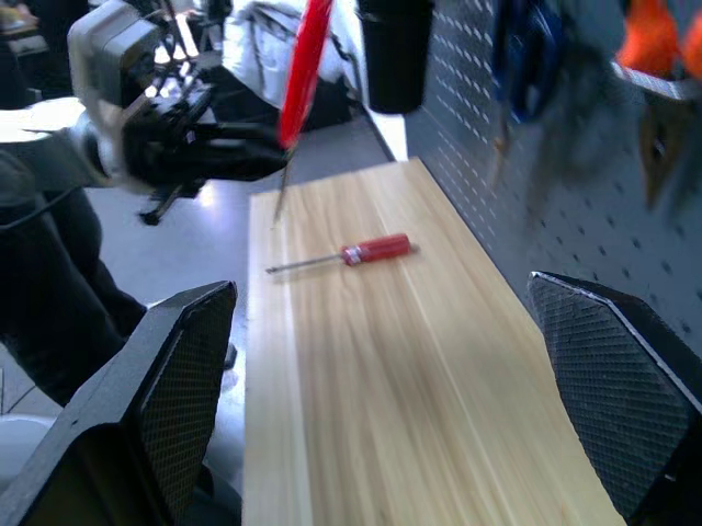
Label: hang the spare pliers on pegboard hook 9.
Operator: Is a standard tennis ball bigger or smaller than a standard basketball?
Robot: A tennis ball is smaller than a basketball.
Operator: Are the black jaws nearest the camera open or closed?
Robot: The jaws are open.
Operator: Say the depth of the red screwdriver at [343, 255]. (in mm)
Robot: 531 mm
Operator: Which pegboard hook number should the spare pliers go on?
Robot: The spare pliers should go on hook 9.
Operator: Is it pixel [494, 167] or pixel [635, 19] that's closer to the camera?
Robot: pixel [635, 19]
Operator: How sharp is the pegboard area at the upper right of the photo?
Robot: Blurry
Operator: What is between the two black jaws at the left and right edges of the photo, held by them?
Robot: Nothing is being held
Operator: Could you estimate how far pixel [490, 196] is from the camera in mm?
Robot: 458 mm
